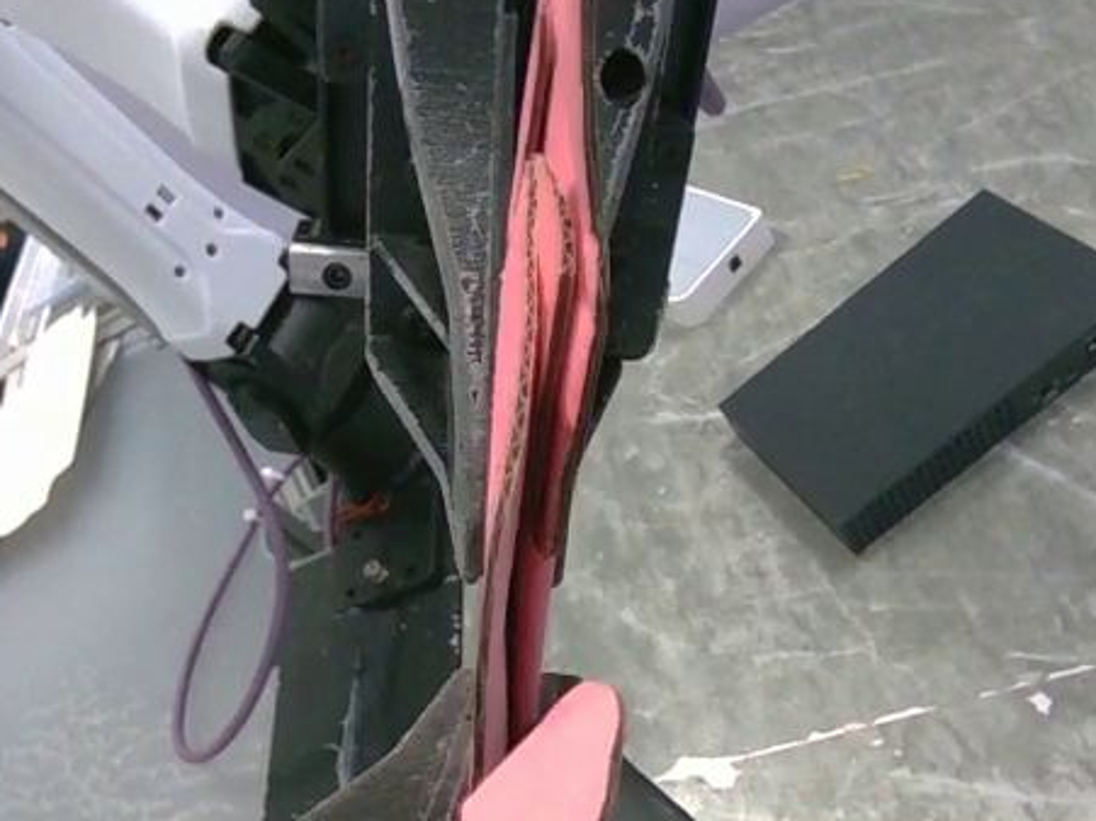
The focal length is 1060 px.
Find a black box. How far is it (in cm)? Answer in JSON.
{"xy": [997, 312], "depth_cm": 44.8}
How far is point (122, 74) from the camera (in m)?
0.33
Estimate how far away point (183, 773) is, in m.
0.60
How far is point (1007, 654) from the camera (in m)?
0.40
